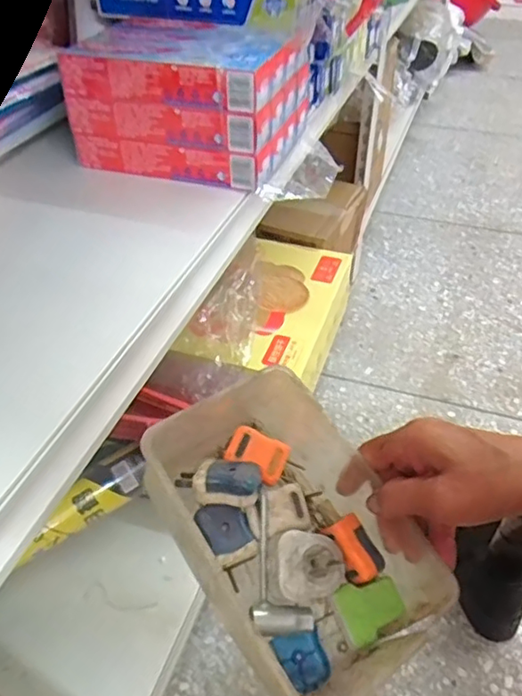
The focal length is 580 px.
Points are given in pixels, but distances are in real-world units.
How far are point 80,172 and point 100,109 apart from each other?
0.247 feet

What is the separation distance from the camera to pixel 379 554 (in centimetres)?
40.7

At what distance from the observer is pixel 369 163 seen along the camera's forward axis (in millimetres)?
1375

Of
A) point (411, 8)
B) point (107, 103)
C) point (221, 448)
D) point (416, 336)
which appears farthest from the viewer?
point (411, 8)

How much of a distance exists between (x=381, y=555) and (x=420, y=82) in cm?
215.3

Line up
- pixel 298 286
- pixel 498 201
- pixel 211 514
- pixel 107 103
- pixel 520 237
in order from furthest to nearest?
pixel 498 201 → pixel 520 237 → pixel 298 286 → pixel 107 103 → pixel 211 514

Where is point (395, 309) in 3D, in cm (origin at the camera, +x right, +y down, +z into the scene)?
(33.4, -9.6, 144.7)

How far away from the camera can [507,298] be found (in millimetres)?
1480

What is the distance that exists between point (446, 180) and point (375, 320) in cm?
88.3

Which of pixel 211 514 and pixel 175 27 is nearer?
pixel 211 514

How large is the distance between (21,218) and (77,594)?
1.563 ft

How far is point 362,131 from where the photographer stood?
1.307 m

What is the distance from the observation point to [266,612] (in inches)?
15.08

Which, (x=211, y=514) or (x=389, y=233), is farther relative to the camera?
(x=389, y=233)

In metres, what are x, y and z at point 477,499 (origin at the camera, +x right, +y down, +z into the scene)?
(0.124, 0.088, 0.332)

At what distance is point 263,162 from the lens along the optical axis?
0.604m

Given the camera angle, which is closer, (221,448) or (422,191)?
(221,448)

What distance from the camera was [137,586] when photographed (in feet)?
2.451

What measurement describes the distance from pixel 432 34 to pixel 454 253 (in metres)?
1.089

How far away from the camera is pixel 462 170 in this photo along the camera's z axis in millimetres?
2073

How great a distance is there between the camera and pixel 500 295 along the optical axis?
1493 mm

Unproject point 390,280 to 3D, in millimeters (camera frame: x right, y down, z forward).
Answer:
(348, -180, 1562)

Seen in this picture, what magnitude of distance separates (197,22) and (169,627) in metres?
0.711
